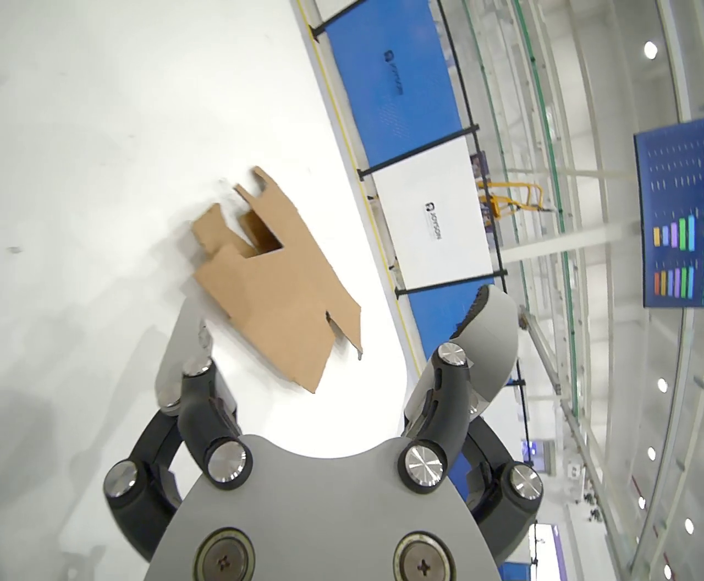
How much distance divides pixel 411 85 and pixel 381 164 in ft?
2.483

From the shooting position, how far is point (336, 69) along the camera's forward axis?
8.406 ft

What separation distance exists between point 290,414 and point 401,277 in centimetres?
314.4

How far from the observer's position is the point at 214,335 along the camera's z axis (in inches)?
7.36

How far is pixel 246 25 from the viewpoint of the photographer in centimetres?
29.5

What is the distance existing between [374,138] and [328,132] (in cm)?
259.5

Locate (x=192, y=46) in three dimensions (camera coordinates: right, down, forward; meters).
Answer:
(-0.119, -0.210, 0.220)

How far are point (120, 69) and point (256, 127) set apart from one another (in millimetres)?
129

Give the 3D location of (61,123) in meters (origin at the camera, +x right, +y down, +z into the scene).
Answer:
(-0.140, -0.086, 0.131)

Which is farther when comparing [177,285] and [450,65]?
[450,65]

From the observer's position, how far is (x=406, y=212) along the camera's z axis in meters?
2.806

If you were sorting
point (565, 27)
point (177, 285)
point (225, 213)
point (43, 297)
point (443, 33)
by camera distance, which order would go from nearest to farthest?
point (43, 297), point (177, 285), point (225, 213), point (443, 33), point (565, 27)

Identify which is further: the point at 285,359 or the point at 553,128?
the point at 553,128

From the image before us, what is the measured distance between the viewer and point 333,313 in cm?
28.7

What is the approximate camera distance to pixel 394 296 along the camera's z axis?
2.970 metres

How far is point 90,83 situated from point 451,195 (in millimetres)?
2858

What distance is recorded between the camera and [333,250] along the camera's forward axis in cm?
37.0

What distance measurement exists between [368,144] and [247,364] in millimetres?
2971

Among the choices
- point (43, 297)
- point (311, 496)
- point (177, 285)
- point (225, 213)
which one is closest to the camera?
point (311, 496)

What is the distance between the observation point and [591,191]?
2.956 meters

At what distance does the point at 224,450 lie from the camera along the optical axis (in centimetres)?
6.1

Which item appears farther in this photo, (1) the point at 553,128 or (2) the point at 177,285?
(1) the point at 553,128

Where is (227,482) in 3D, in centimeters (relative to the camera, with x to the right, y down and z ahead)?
(-2.1, 4.2, 5.5)
